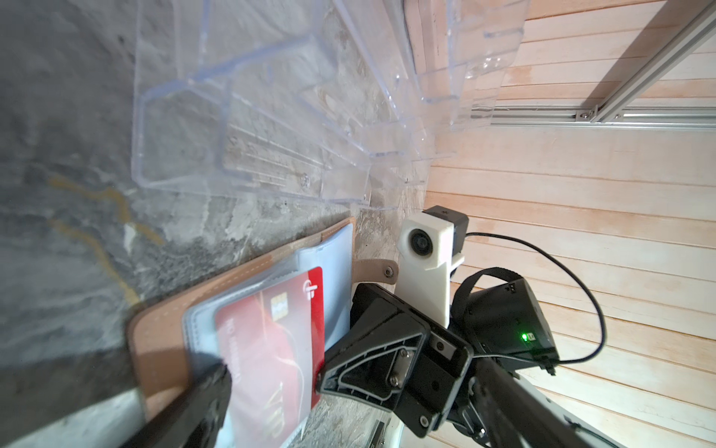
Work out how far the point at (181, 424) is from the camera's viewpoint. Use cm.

Depth: 6.9 cm.

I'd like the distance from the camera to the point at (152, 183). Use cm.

It's roughly 7.2 cm from the lens.

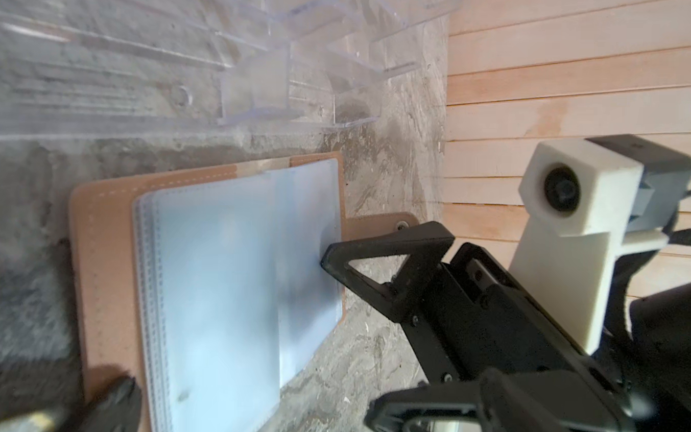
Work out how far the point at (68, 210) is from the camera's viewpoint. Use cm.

Depth: 7.7 cm.

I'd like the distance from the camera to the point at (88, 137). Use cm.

It's roughly 8.0 cm from the lens.

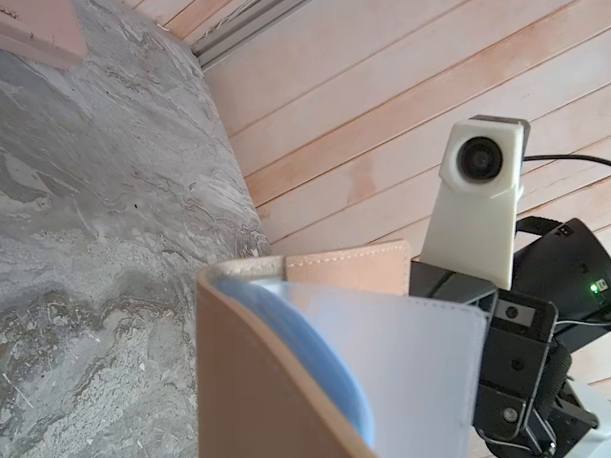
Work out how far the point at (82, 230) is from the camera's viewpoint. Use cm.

Depth: 35.4 cm.

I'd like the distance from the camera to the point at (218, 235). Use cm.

It's roughly 56.1 cm from the lens.

